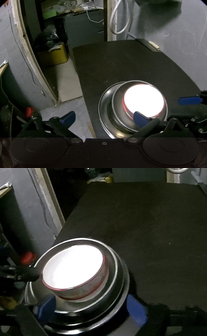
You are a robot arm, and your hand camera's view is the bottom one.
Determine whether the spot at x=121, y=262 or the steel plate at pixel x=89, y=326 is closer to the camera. the steel plate at pixel x=89, y=326
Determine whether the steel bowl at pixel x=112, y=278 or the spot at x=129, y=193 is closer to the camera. the steel bowl at pixel x=112, y=278
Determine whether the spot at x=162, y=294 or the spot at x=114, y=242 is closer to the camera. the spot at x=162, y=294
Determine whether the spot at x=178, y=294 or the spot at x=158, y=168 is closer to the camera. the spot at x=178, y=294
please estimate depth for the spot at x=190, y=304 roughly 0.219 m
